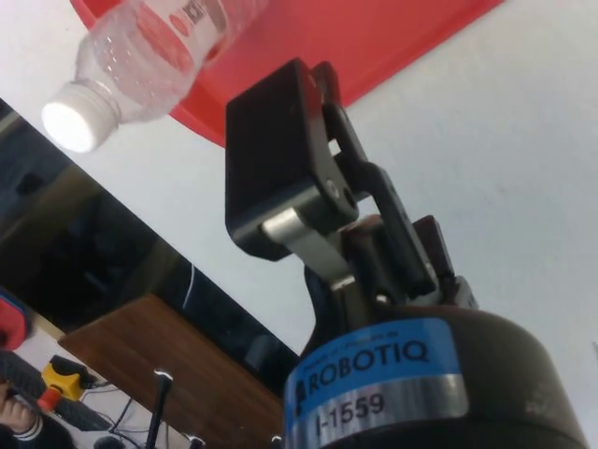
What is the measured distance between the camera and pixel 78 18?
523mm

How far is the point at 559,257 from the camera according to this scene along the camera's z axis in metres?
0.525

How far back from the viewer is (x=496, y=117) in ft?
1.474

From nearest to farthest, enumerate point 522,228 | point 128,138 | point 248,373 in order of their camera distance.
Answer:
1. point 522,228
2. point 128,138
3. point 248,373

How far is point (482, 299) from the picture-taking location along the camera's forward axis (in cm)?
59.8

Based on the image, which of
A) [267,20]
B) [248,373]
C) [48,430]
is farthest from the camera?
[48,430]

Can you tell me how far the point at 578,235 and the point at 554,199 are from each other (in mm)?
44

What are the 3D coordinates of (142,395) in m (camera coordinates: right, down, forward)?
(-0.332, 0.337, 1.199)

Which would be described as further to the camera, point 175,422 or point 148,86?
point 175,422

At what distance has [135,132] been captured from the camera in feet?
1.974

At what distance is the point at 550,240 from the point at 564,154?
95 millimetres

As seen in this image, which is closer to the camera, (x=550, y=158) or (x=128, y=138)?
(x=550, y=158)

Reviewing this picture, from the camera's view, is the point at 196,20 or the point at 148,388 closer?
the point at 196,20

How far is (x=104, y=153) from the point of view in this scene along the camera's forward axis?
0.642 metres

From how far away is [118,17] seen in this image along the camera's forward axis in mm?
293

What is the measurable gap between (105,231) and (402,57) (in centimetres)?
174.2

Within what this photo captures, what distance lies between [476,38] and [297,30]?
138 millimetres

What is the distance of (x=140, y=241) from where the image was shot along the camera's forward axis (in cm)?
198.9

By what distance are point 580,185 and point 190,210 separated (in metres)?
0.407

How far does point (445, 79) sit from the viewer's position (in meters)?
0.442

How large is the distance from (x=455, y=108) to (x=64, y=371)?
43.77 inches

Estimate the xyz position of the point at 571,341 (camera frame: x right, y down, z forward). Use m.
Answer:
(0.281, 0.112, 0.596)

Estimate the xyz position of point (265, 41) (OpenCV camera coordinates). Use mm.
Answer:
(-29, -159, 471)
